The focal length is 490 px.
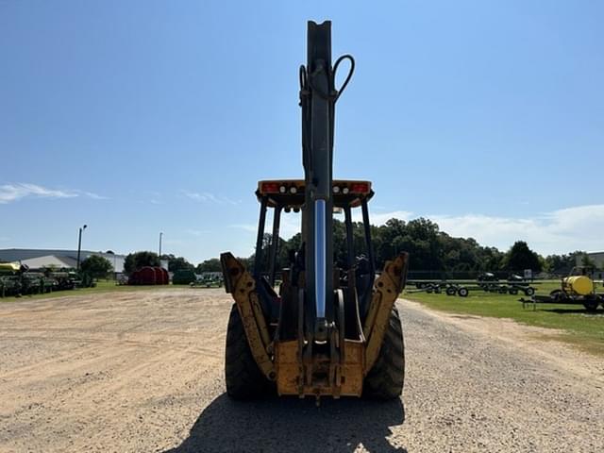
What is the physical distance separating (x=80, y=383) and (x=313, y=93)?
16.9 ft

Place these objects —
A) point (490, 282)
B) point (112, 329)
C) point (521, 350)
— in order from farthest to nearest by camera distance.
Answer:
point (490, 282), point (112, 329), point (521, 350)

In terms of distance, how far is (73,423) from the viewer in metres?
5.03

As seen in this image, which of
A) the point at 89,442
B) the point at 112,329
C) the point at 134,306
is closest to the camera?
the point at 89,442

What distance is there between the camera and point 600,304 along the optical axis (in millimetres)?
20688

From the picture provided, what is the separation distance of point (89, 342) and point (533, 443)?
9.38 m

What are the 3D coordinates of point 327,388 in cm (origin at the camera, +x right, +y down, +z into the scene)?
(22, 145, 436)

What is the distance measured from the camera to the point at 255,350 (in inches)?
188

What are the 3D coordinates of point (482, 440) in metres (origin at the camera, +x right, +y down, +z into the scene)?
(1.69, 2.00, 4.55)

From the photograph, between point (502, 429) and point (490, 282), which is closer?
point (502, 429)

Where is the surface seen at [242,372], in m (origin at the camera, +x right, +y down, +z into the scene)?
(-0.68, 1.66, 5.52)

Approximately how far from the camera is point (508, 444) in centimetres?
443

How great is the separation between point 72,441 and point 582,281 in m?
21.8

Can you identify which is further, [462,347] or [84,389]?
[462,347]

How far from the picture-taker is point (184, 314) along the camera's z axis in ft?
59.0

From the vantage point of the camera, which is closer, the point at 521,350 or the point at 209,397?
the point at 209,397

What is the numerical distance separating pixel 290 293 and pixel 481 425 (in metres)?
2.44

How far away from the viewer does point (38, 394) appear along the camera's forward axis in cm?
622

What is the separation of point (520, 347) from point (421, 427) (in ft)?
21.4

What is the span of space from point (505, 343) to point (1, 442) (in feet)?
32.4

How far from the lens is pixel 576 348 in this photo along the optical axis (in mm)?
10234

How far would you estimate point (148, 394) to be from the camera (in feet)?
20.4

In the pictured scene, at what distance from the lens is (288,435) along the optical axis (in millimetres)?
4633
